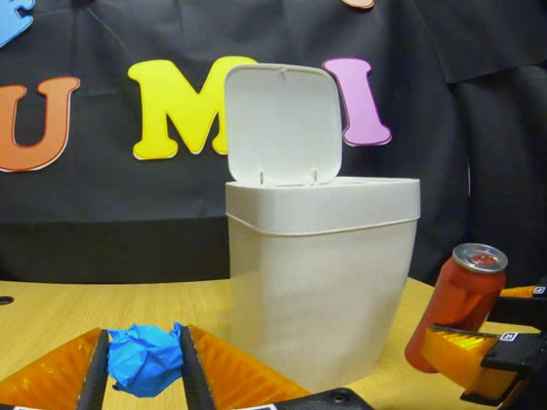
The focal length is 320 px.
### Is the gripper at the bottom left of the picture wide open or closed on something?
Closed on something

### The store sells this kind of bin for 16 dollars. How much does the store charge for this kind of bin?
The store charges 16 dollars for it.

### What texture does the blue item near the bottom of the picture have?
Crumpled and wrinkled

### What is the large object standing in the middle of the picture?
It is a white bin with a lid.

### Tell me the distance from the camera to the white garbage bin located at column 320, row 273. Report lengths in inches. Leave out the unit.
10.6

